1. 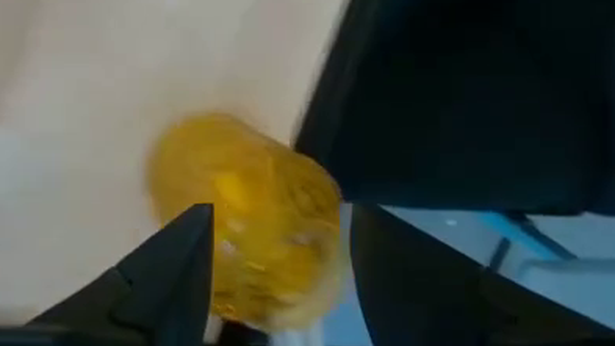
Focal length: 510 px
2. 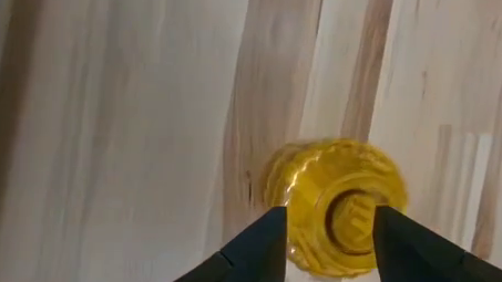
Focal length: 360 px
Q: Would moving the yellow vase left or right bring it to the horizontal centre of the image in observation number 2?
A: Left.
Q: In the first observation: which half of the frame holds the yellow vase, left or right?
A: Left.
